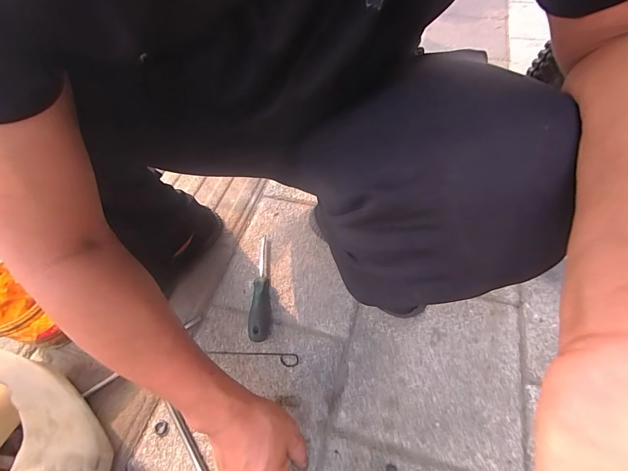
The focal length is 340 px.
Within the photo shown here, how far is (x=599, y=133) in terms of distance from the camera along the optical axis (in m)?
0.163

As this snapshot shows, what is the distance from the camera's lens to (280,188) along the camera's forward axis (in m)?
0.733

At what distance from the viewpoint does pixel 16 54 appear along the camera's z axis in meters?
0.193

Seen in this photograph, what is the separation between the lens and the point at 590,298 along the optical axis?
0.105 meters

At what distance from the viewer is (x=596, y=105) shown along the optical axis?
0.567 ft

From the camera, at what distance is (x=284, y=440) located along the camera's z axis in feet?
1.251

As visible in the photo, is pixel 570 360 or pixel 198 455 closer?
pixel 570 360

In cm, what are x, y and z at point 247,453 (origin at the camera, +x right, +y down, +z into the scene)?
(-7.1, 23.2, 36.2)

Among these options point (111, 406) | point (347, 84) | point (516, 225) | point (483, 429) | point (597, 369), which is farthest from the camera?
point (111, 406)

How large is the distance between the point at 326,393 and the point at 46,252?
1.286 feet

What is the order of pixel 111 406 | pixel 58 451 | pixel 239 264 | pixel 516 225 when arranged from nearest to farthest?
pixel 516 225 → pixel 58 451 → pixel 111 406 → pixel 239 264

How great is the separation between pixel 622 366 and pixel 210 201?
71.3 centimetres

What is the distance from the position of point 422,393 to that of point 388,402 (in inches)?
1.98

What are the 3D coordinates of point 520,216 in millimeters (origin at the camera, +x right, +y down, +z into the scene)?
(110, -10, 182)

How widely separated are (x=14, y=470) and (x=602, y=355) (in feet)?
1.532

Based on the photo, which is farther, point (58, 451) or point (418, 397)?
point (418, 397)

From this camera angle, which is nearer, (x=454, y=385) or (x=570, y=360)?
(x=570, y=360)

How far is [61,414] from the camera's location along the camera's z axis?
39.6 centimetres

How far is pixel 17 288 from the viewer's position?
576 millimetres

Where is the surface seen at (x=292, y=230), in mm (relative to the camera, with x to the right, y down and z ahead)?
(-43, -10, 670)

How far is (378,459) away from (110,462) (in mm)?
351

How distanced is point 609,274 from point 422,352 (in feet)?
1.500

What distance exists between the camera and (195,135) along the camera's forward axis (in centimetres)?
38.5
